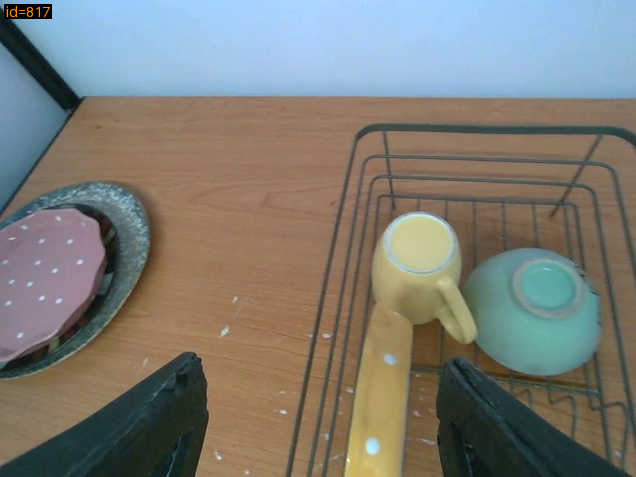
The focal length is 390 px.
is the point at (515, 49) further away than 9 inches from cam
yes
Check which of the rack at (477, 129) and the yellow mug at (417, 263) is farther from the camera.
rack
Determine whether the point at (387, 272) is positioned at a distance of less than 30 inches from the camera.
yes
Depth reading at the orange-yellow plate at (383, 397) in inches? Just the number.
7.6
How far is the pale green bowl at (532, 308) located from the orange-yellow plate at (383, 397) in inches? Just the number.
7.1
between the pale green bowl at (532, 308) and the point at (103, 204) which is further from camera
point at (103, 204)
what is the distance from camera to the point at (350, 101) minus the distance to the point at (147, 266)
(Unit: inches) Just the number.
3.5
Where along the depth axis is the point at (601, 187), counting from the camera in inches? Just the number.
17.3
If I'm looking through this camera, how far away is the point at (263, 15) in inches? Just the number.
20.3
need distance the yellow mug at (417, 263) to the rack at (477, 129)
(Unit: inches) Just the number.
6.4
